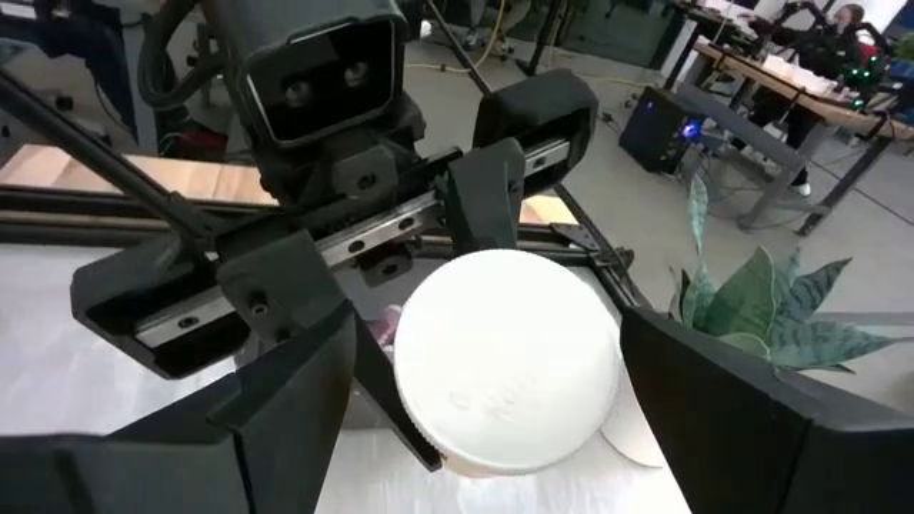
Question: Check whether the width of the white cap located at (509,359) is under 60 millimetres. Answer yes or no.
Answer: yes

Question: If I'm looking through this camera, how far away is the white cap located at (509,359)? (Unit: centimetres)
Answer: 9.3

